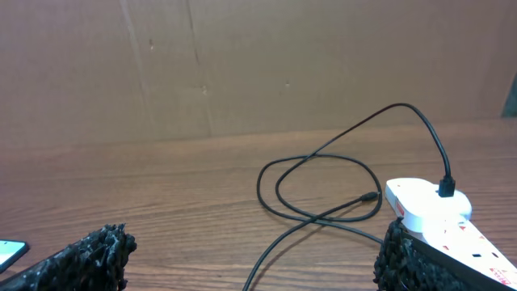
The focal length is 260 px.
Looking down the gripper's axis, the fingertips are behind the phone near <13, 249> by 7.4 inches.
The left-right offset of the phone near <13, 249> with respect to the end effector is 13.0 inches to the left.
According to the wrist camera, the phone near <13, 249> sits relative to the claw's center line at 8.1 inches down.
